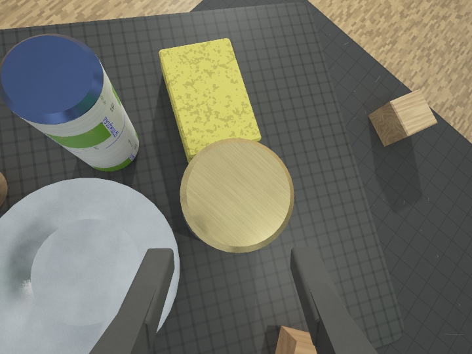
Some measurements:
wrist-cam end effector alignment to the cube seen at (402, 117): right: 17cm, up: 2cm
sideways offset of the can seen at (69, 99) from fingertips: left: 9cm
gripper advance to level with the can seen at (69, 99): 7cm
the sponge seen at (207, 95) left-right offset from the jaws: left: 2cm
